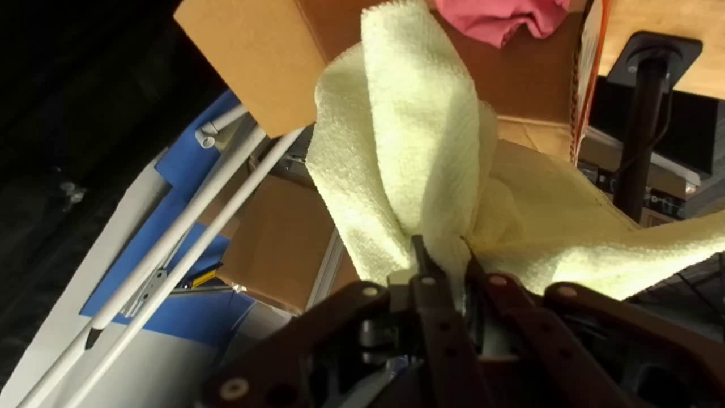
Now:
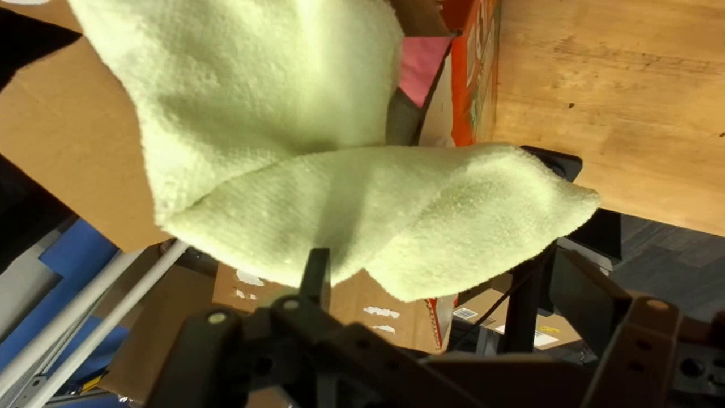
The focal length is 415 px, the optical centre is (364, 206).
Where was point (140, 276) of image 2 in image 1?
[236, 187]
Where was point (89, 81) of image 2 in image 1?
out of view
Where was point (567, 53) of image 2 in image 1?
out of view
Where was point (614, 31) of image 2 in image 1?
out of view
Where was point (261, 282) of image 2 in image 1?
hidden
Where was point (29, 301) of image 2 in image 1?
[149, 206]
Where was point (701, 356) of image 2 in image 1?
on the gripper
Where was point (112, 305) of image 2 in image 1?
[215, 211]
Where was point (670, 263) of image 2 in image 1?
out of view
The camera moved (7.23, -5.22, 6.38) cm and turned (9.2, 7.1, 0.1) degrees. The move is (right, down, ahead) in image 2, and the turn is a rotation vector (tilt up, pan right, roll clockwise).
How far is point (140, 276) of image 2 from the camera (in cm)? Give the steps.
In image 1: (236, 187)
Lens distortion: small
With the camera's turn undone = (236, 187) rotated by (-9.2, -7.1, -0.1) degrees = (176, 255)
Disparity in x = 176 - 140 = 36 px
Pixels from centre = 176 - 364 = -188 px
Depth = (focal length × move right - pixels from centre × move ahead) / disparity = (415 × 7.23 - (-188) × 6.38) / 36 = (3000.45 - (-1199.44)) / 36 = 4199.89 / 36 = 116.7 cm
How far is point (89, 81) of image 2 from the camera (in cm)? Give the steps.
In image 1: out of view, so can't triangulate
Estimated depth ≈ 32.7 cm
